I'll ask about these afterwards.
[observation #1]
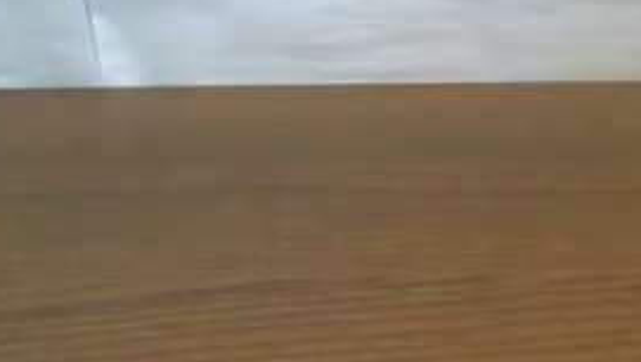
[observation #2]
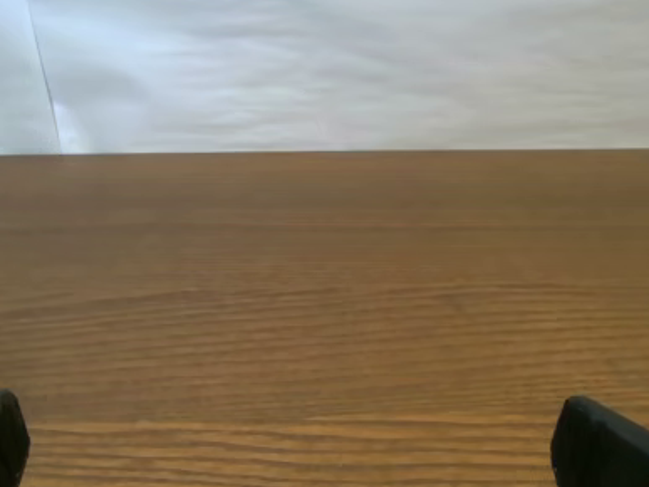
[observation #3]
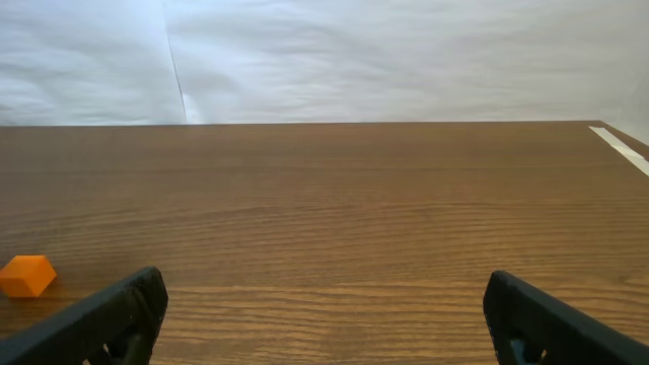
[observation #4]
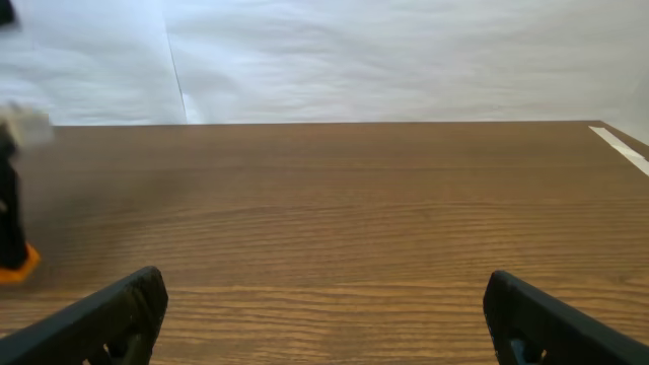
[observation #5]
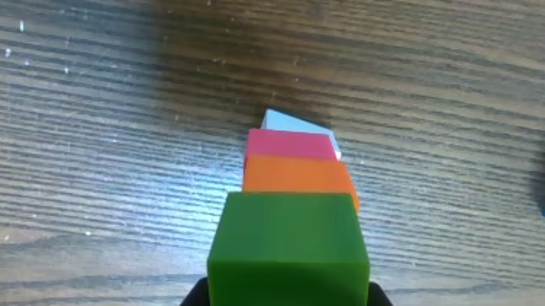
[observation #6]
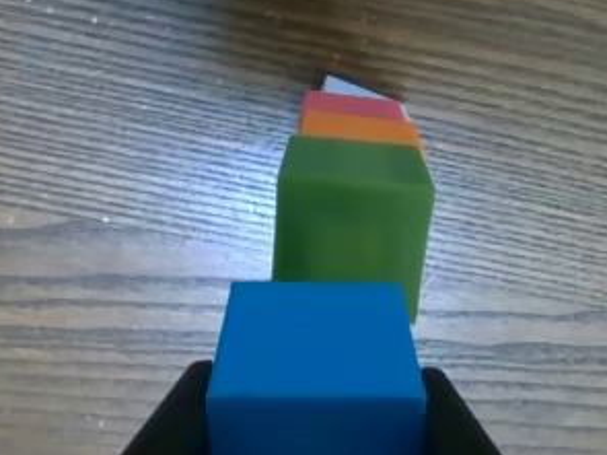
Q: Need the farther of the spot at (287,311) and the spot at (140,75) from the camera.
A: the spot at (140,75)
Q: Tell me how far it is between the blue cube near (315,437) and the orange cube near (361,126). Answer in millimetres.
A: 79 mm
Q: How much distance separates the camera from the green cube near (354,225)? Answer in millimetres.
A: 113 mm
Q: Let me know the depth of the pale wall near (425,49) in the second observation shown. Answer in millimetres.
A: 589 mm
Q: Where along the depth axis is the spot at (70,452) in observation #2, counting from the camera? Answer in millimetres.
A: 283 mm
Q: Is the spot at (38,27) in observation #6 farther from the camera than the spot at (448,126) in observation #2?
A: no
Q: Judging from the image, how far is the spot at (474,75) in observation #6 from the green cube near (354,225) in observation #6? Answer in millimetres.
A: 110 mm
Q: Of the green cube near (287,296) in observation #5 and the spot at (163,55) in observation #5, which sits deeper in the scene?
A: the spot at (163,55) in observation #5
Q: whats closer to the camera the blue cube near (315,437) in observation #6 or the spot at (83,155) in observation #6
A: the blue cube near (315,437) in observation #6
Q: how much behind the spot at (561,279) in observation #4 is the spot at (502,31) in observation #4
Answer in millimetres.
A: 234 mm
